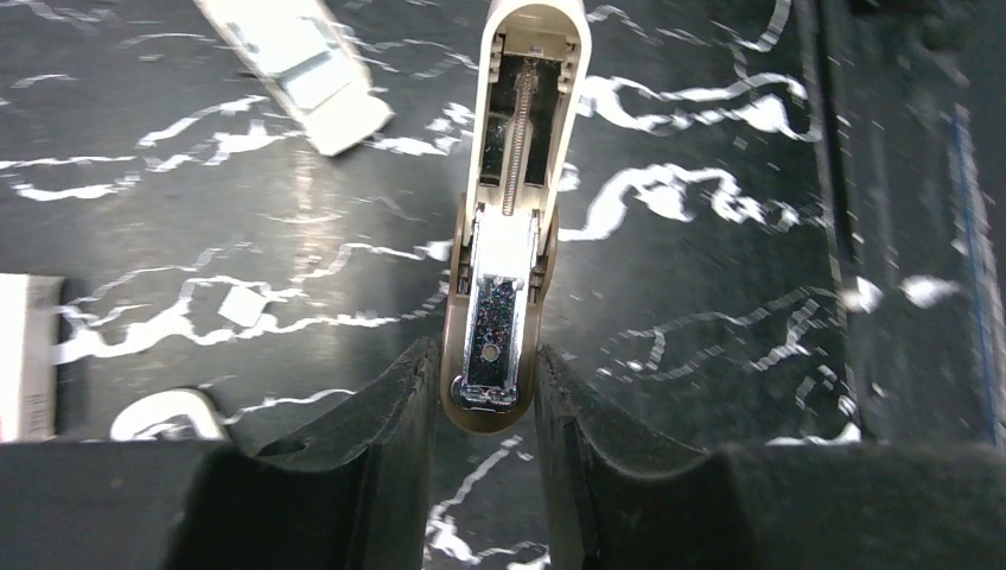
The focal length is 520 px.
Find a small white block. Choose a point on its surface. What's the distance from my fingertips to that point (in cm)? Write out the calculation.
Where the fingertips would meet: pixel (485, 351), depth ≈ 14.9 cm
Small white block: pixel (242, 308), depth ≈ 18.3 cm
Ahead = object depth − fingertip depth = 18.3 − 14.9 = 3.4 cm
Right of the fingertips ≈ -8.8 cm
Down from the fingertips ≈ -1.1 cm
Total distance = √(ahead² + right² + down²) = √(3.4² + (-8.8)² + (-1.1)²) = 9.5 cm
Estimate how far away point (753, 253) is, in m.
0.222
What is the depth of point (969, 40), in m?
0.241
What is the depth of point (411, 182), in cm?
19.4
